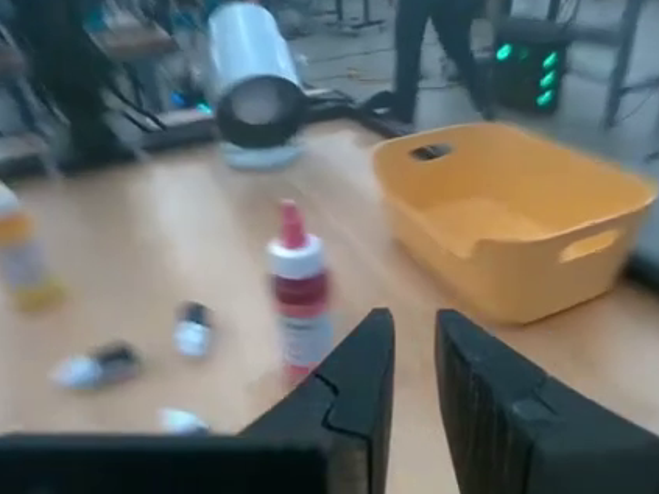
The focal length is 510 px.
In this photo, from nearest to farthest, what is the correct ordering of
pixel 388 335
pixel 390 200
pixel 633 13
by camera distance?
pixel 388 335 → pixel 390 200 → pixel 633 13

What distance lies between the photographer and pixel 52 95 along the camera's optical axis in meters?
0.653

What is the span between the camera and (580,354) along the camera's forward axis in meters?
0.312

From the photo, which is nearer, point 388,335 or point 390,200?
point 388,335

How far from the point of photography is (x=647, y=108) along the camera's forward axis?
10.598 feet

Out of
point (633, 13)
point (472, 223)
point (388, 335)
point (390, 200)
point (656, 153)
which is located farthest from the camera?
point (633, 13)

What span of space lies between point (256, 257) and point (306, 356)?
0.172 metres

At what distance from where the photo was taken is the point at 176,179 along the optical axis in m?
0.627

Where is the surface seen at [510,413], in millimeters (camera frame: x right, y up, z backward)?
(24, -22, -66)

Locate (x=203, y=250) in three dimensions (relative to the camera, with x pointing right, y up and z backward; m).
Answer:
(-0.114, -0.003, -0.475)

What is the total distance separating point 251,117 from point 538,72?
3.207 metres

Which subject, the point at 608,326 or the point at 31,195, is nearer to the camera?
the point at 608,326

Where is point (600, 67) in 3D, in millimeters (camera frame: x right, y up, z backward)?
(1829, 1210, -3283)

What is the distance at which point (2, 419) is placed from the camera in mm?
320

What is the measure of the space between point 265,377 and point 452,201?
0.269m

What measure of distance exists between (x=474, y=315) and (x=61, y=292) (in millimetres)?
334

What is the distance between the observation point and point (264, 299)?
39.8 centimetres

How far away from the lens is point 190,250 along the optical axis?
47.7 cm

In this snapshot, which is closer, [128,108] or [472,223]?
[472,223]

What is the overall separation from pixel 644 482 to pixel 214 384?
312 mm

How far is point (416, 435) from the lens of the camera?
0.901 feet

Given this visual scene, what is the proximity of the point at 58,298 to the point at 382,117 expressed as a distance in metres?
0.479

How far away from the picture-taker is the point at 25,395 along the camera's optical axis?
0.336 m
